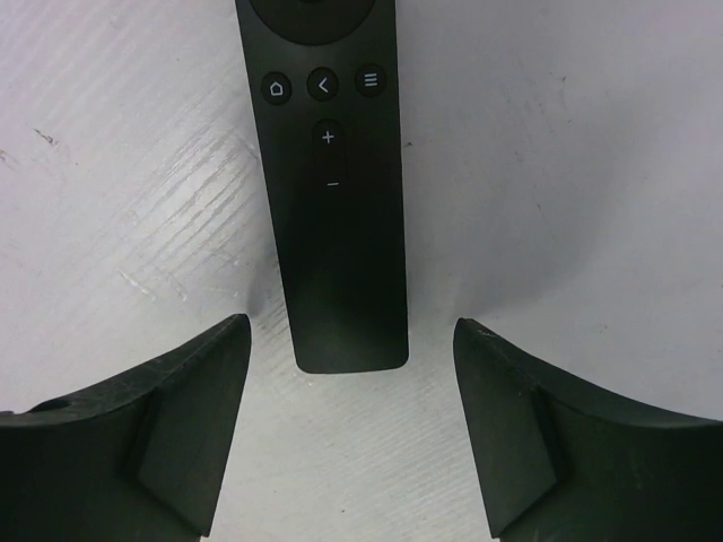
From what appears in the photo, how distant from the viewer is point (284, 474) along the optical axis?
18.8 centimetres

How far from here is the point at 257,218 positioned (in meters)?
0.139

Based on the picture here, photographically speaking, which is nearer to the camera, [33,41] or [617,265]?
[33,41]

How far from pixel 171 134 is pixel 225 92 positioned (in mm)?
21

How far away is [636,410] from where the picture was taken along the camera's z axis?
0.071m

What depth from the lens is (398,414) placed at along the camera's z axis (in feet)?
0.568

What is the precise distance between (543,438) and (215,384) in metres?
0.078

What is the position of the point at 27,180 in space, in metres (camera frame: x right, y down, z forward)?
(-0.100, -0.027, 0.133)

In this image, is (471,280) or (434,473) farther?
(434,473)

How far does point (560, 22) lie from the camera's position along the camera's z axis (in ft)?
0.378

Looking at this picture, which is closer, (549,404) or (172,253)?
(549,404)

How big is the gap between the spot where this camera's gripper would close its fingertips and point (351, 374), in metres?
0.025

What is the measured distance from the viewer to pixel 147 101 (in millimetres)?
123

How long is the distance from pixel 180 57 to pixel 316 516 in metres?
0.190

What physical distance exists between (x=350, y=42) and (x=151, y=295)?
0.336 ft

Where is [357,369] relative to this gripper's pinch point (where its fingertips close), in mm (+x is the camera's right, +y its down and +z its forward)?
(2, 15, 1)

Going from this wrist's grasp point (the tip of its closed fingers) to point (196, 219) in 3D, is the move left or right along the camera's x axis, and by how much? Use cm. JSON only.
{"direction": "left", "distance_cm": 4.8}

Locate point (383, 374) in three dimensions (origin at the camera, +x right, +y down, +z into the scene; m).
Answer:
(0.009, 0.039, 0.165)

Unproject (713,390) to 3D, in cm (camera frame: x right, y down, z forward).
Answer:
(13.6, 4.6, 16.9)

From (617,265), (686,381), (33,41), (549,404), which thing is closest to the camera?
(549,404)

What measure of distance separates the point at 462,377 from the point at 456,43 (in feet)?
0.316

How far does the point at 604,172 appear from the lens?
13.2cm

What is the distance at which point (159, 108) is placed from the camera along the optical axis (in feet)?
0.407

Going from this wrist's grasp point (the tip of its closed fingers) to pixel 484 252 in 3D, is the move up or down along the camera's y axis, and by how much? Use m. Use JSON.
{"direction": "up", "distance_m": 0.024}

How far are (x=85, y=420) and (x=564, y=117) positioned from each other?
0.435 feet

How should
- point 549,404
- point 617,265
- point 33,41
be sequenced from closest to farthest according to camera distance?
point 549,404 → point 33,41 → point 617,265

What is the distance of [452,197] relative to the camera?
0.136m
